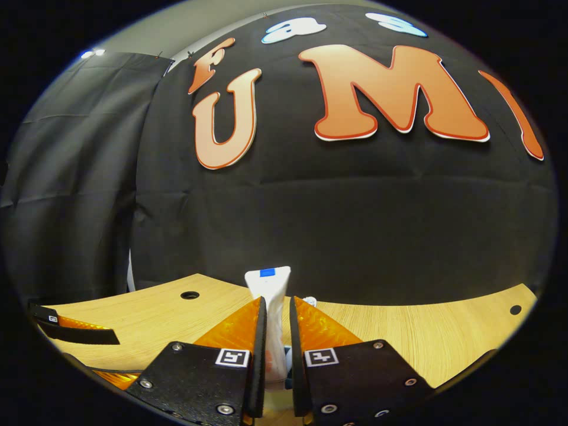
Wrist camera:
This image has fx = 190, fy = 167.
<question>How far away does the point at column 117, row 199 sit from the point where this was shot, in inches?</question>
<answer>Approximately 19.7 in</answer>
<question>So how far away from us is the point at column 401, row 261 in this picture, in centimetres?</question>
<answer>Approximately 29.3 cm</answer>
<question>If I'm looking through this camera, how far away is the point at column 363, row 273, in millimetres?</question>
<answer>Approximately 332 mm</answer>
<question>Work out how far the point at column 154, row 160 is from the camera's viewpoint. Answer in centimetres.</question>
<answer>Approximately 57.1 cm</answer>
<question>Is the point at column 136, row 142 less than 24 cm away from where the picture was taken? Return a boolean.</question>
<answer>False</answer>
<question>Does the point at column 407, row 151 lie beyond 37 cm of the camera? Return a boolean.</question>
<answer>False</answer>
